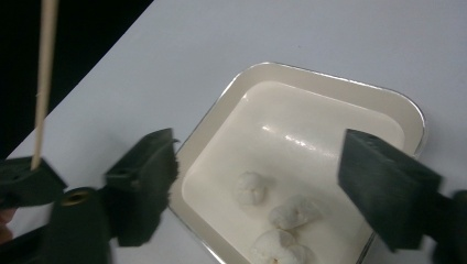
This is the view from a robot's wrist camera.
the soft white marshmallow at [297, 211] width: 17 millimeters.
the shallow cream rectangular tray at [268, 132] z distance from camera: 200 millimeters.
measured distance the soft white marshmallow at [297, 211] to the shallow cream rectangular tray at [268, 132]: 69 millimeters.
